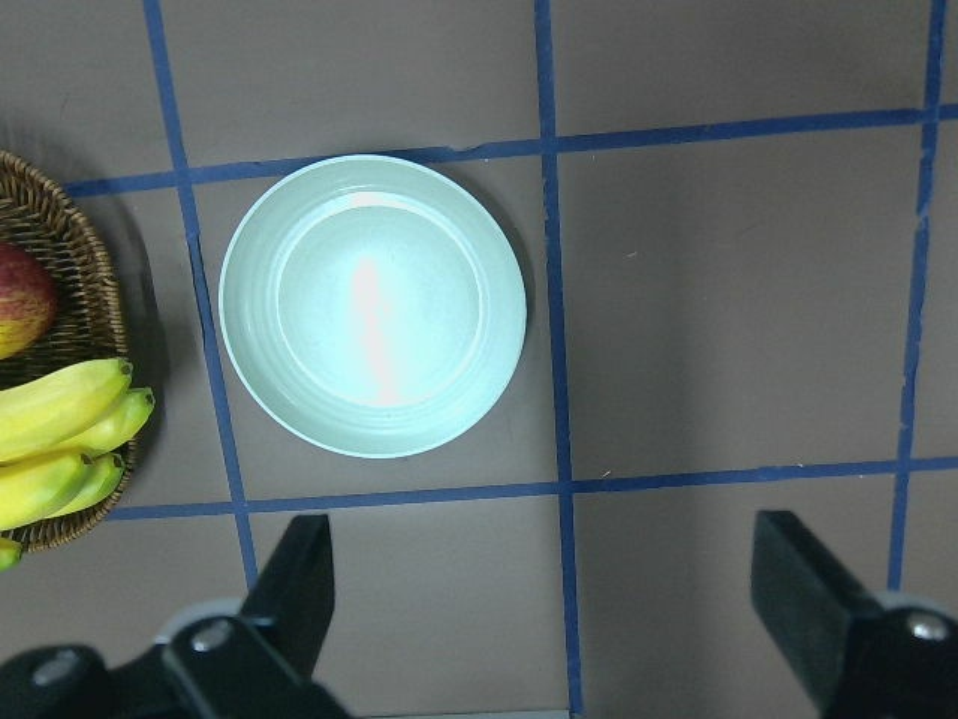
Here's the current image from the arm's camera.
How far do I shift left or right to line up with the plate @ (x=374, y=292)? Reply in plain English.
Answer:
Looks like 0.095 meters to the left.
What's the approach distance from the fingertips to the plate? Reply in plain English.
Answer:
That'd be 0.312 meters.
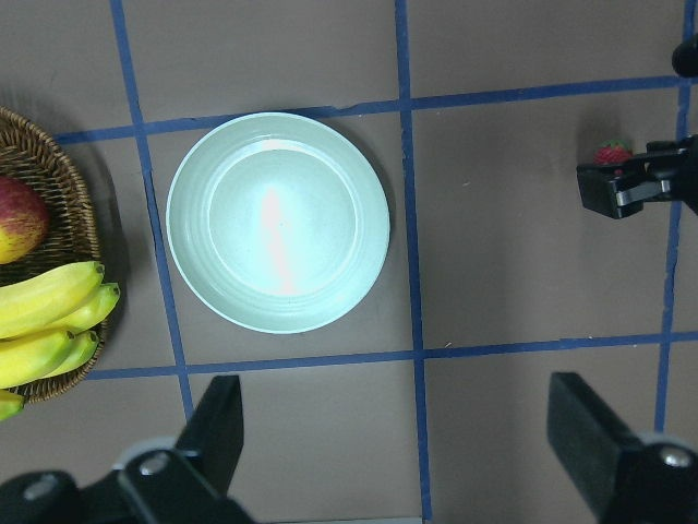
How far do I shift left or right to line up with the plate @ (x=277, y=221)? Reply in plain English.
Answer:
Looks like 0.092 meters to the left.
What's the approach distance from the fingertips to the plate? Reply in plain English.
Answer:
That'd be 0.312 meters.
